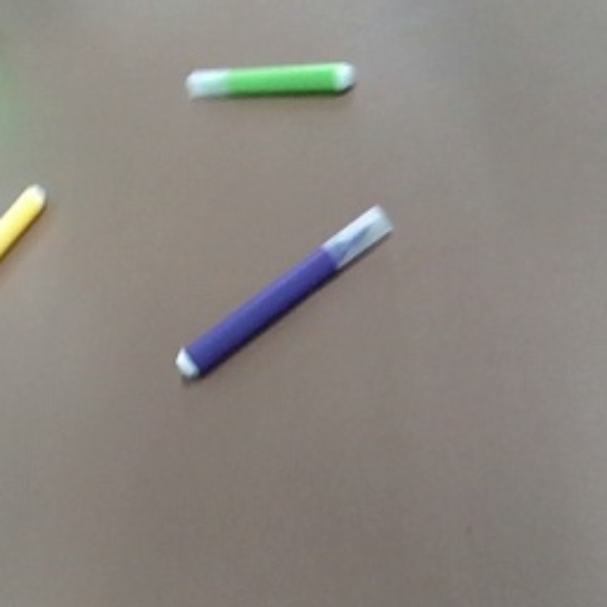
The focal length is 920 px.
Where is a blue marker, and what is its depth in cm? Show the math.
Location: (214, 347)
Edges: (180, 372), (385, 215)
Span in the image = √((385 − 180)² + (372 − 215)²) = 258 px
True span ≈ 13.5 cm
Depth = focal length × true span ÷ span in the image = 920 × 13.5 ÷ 258 = 48.1 cm
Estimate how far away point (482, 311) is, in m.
0.427
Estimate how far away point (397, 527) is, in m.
0.378
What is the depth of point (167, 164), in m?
0.608
